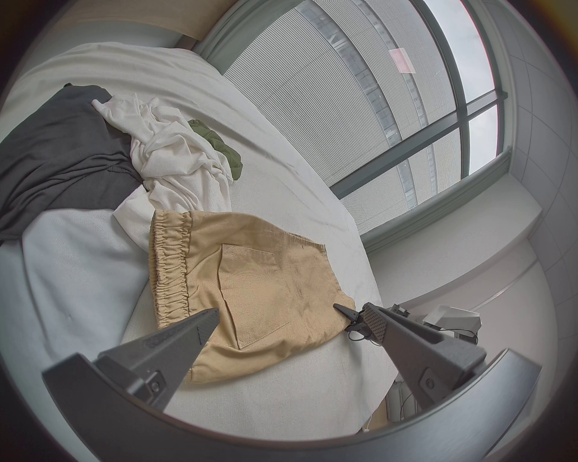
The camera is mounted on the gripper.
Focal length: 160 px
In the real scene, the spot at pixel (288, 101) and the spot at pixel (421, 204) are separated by 171.4 cm, point to point.
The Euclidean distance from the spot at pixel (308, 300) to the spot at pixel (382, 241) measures 186.5 cm.
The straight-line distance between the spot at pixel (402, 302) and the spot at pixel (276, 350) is 204.5 cm.
